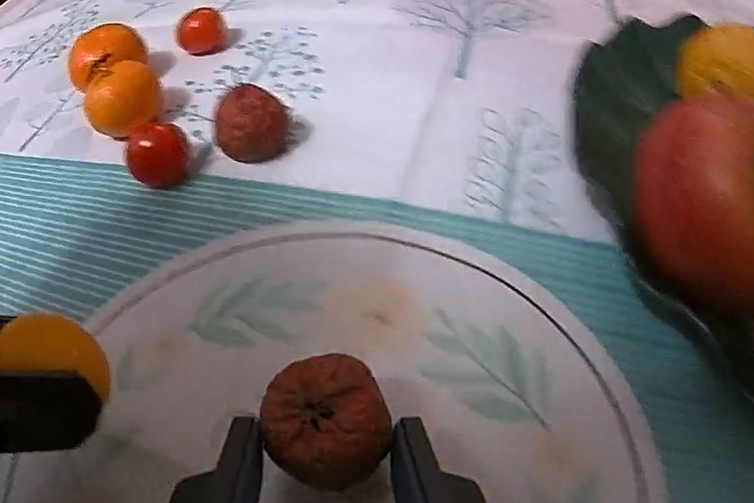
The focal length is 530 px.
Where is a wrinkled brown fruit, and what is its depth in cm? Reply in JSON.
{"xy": [326, 419], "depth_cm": 11.4}
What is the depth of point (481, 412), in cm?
14.2
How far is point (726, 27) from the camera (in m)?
0.160
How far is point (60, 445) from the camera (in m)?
0.108
